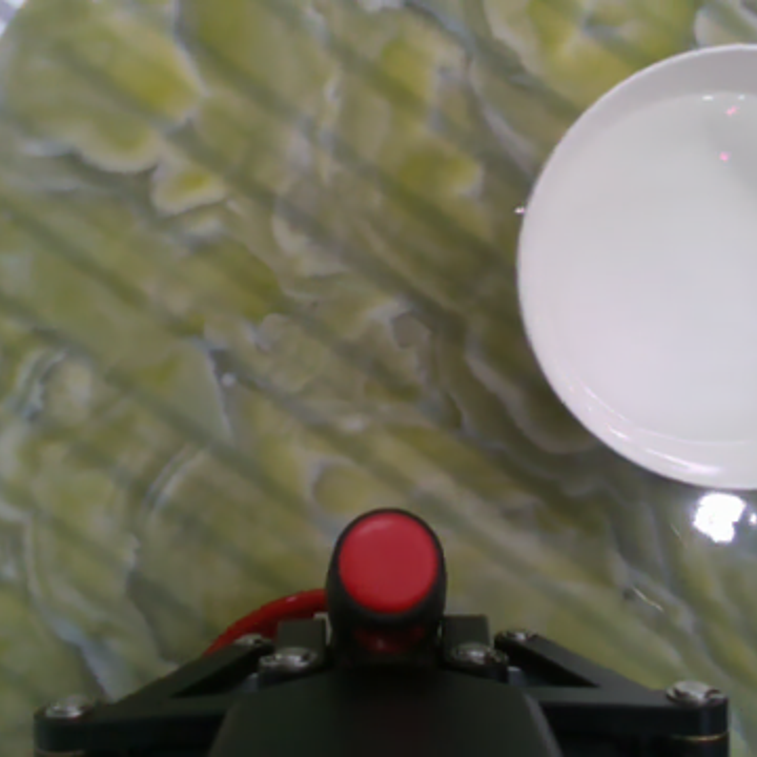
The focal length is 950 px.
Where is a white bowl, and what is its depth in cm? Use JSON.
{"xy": [747, 251], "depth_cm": 44.8}
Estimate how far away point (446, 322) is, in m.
0.47
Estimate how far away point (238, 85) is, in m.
0.47
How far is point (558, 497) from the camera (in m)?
0.48
